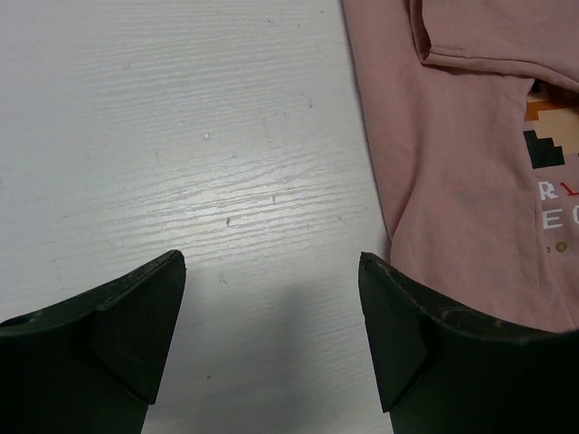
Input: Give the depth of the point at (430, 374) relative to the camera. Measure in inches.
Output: It's roughly 3.0 in from the lens.
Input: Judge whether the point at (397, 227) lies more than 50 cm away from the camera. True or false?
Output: False.
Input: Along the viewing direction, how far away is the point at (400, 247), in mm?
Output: 210 mm, roughly.
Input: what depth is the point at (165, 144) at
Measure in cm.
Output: The depth is 20.2 cm.
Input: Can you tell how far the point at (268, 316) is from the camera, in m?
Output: That's 0.201 m.
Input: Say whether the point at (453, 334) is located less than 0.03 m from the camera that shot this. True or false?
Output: False.
